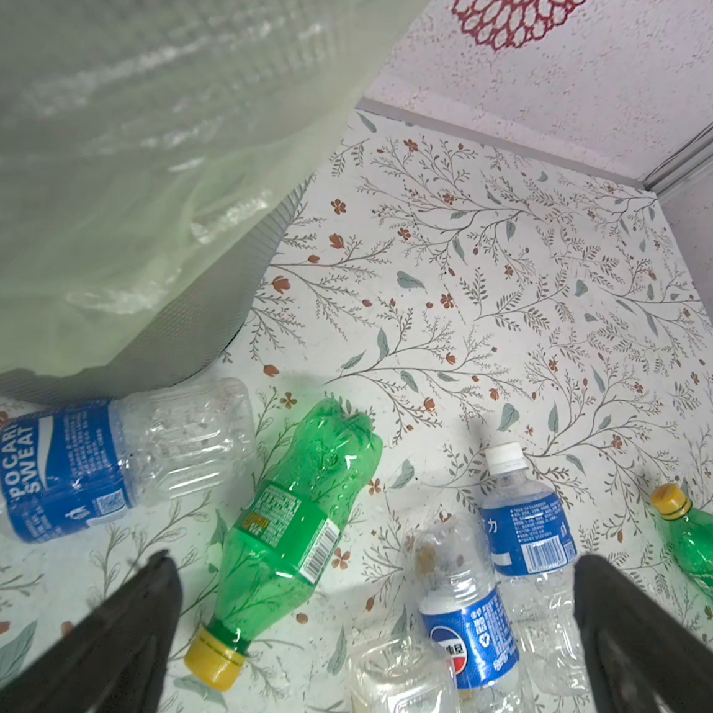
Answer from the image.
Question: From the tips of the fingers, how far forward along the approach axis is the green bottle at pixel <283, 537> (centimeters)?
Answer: 10.0 cm ahead.

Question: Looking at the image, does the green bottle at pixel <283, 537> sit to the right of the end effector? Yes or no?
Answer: No.

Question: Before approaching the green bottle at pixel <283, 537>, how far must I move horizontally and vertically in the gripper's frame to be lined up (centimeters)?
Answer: It's 5.9 cm to the left and 11.0 cm down in the gripper's frame.

